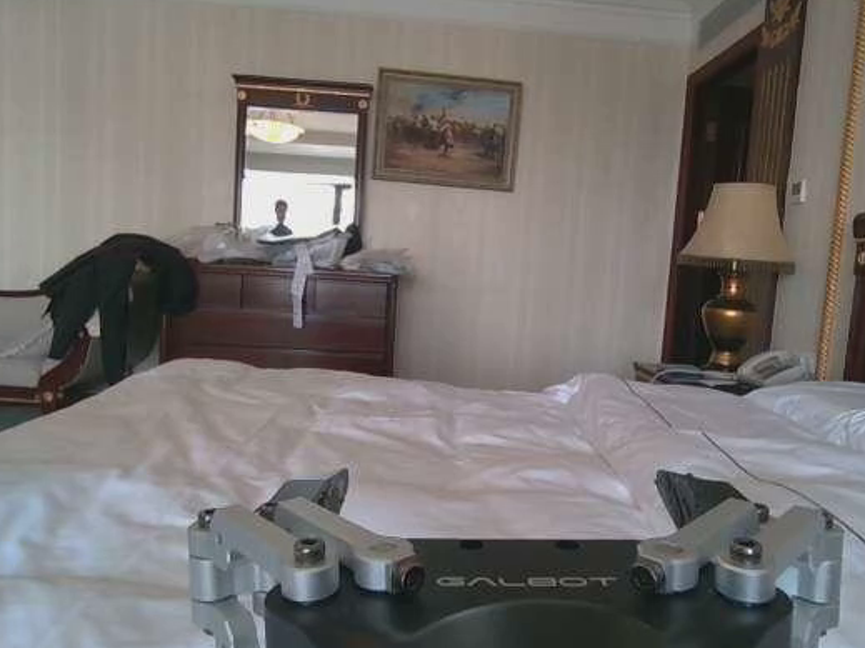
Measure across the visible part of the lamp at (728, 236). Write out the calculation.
True size: about 57.0 cm
Opposite edges: (717, 186), (751, 328)
Size in the image = sqrt((751 - 717)^2 + (328 - 186)^2) = 146 px
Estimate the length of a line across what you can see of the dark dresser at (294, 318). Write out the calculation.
True size: about 100.6 cm
Opposite edges: (192, 311), (393, 325)
Size in the image = sqrt((393 - 192)^2 + (325 - 311)^2) = 201 px
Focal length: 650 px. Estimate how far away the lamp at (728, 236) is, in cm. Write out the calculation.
Distance = focal length * true size / size in the image = 650 * 57.0 / 146 = 253.8 cm
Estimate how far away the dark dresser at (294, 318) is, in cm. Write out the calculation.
Distance = focal length * true size / size in the image = 650 * 100.6 / 201 = 325.3 cm
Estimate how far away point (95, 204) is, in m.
3.621
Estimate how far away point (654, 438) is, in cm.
113.1
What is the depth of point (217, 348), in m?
3.270
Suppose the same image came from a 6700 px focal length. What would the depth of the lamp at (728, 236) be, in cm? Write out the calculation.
Distance = focal length * true size / size in the image = 6700 * 57.0 / 146 = 2615.8 cm
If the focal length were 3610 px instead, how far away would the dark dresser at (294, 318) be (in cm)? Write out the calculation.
Distance = focal length * true size / size in the image = 3610 * 100.6 / 201 = 1806.8 cm
